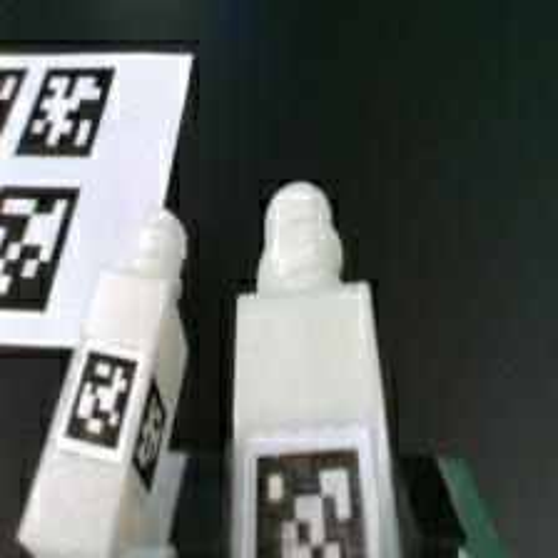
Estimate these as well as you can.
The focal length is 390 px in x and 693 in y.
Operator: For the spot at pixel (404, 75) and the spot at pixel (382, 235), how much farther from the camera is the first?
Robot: The spot at pixel (404, 75) sits 4.5 cm further back.
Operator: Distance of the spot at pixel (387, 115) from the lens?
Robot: It's roughly 23.2 cm from the lens.
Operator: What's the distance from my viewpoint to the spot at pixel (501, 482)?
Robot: About 15.5 cm from the camera.
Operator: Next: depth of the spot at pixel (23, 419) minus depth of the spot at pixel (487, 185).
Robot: Around -3.7 cm, I think.
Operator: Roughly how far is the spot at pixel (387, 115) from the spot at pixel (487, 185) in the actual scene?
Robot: That's roughly 5.8 cm.
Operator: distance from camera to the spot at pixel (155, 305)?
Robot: Close to 15.2 cm.
